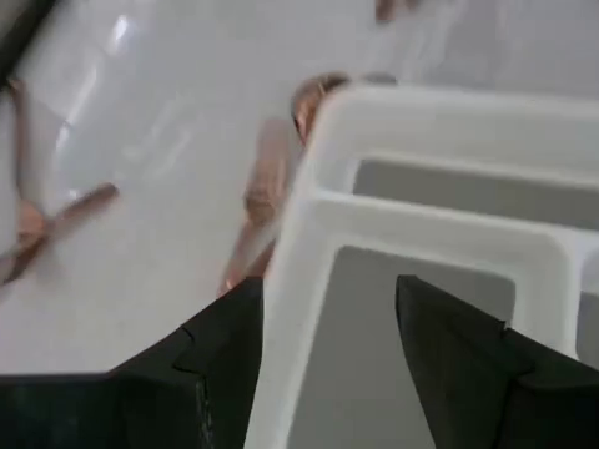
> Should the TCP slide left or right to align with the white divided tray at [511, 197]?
Right.
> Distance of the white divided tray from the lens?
~22.3 cm.
